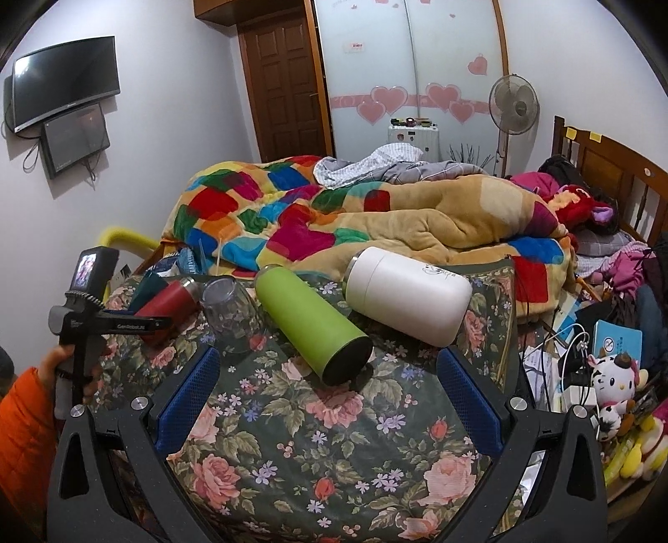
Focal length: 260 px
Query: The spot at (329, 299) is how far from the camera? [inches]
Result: 14.4
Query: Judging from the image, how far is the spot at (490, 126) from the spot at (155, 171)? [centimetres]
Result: 257.2
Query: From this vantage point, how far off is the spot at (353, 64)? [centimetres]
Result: 151.2
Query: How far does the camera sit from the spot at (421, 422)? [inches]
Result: 8.6
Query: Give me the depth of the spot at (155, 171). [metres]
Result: 1.377
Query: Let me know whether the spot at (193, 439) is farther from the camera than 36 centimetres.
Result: no
